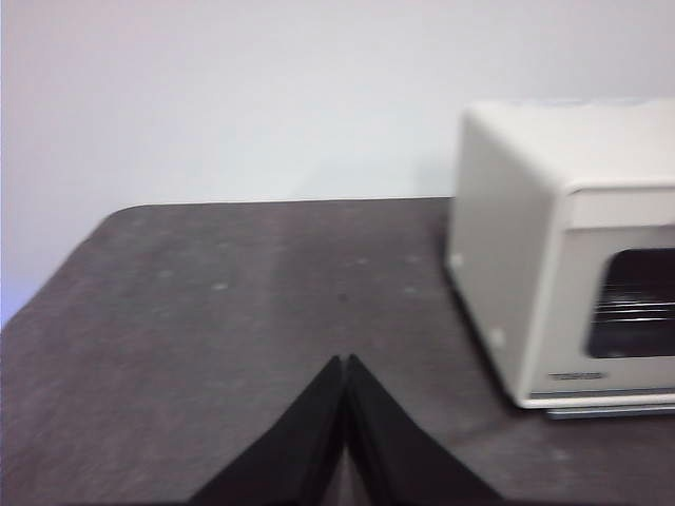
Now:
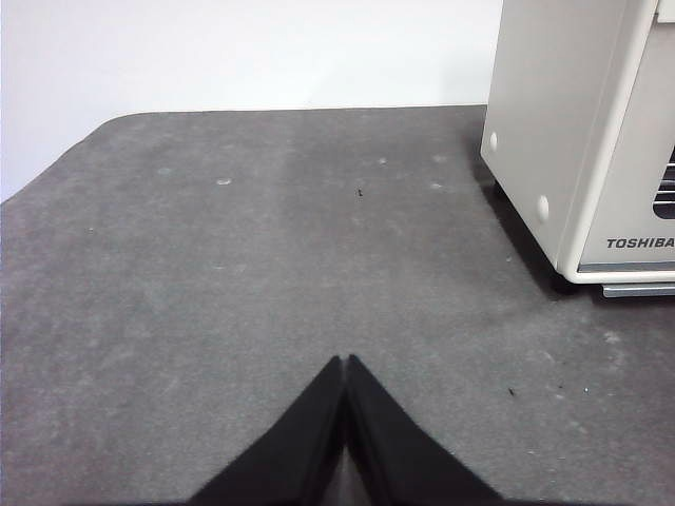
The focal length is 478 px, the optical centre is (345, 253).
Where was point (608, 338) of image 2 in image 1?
[556, 456]
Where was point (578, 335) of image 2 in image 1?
[532, 454]
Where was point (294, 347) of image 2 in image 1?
hidden
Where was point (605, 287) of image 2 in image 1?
[551, 411]
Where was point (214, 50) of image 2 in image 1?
[210, 152]
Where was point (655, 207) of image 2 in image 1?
[585, 350]
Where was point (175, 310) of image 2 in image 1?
[182, 432]
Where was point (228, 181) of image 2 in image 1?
[224, 286]
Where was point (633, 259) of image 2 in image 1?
[571, 389]
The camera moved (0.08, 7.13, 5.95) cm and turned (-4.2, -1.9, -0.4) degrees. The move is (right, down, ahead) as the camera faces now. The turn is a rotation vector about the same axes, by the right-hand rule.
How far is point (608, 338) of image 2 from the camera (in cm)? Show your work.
Same point in image 1: (556, 456)
Lens distortion: small
With the camera's turn undone = (556, 456) rotated by (4.2, 1.9, 0.4) degrees = (568, 420)
Parallax in y = 420 - 338 = 82 px
Pixels from centre = 420 - 253 = 167 px
Depth = (focal length * move down - pixels from centre * move ahead) / parallax = (478 * 7.13 - 167 * 5.95) / 82 = (3408.14 - 993.65) / 82 = 2414.49 / 82 = 29.4 cm
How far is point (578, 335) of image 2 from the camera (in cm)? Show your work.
Same point in image 1: (532, 454)
Lens distortion: small
With the camera's turn undone = (532, 454) rotated by (4.2, 1.9, 0.4) degrees = (544, 418)
Parallax in y = 418 - 335 = 83 px
Pixels from centre = 418 - 253 = 165 px
Depth = (focal length * move down - pixels from centre * move ahead) / parallax = (478 * 7.13 - 165 * 5.95) / 83 = (3408.14 - 981.75) / 83 = 2426.39 / 83 = 29.2 cm
